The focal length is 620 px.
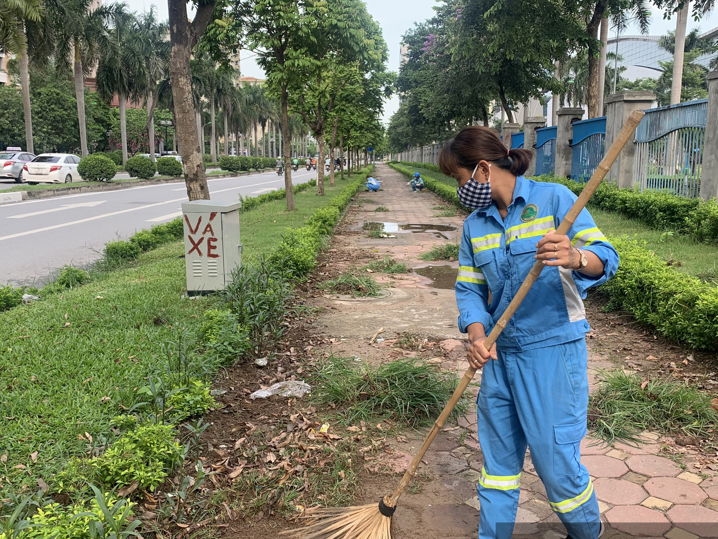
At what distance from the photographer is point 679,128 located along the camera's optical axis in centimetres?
1016

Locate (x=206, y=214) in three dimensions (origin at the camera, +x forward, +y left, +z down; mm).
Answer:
(5810, 1410, -504)

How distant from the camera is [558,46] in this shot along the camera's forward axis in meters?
15.4

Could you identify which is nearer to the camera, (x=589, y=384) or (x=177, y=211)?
(x=589, y=384)

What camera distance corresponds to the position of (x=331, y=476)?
3044mm

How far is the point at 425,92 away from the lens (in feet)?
94.4

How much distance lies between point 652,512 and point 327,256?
7.07 m

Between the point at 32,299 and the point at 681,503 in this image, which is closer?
the point at 681,503

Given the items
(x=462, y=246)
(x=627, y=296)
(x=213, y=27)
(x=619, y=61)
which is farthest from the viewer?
(x=619, y=61)

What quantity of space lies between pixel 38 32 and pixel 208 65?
9.54 metres

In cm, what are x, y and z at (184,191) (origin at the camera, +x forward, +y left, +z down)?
(2256, 622, -277)

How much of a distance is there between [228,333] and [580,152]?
12682mm

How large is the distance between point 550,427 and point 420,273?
20.5ft

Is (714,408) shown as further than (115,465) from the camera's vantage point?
Yes

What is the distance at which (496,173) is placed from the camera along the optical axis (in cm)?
218

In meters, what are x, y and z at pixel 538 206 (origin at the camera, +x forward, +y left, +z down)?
(2.13, -0.62, -0.22)

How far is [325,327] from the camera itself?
564 cm

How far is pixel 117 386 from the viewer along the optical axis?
3.63 m

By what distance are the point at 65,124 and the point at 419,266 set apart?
46.2 m

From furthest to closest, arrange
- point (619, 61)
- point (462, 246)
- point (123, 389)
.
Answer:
point (619, 61) > point (123, 389) > point (462, 246)

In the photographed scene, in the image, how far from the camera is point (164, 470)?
9.00 ft

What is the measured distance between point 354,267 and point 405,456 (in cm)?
537

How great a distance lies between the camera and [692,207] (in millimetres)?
8425
